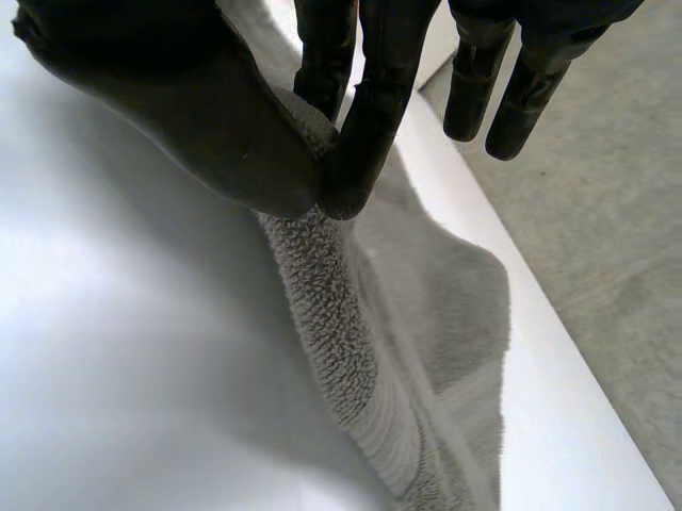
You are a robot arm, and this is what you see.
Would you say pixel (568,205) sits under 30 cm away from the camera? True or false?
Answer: False
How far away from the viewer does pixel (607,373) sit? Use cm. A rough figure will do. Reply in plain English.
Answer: Around 58 cm.
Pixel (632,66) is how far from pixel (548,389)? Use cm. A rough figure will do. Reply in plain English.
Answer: About 51 cm, straight-line.
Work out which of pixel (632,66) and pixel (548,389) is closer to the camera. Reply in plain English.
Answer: That would be pixel (548,389).
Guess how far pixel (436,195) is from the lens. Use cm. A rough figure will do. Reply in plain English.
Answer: Its depth is about 59 cm.
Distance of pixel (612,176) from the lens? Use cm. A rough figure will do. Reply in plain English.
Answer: Maybe 63 cm.
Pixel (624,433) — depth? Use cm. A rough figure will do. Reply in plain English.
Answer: 55 cm, roughly.
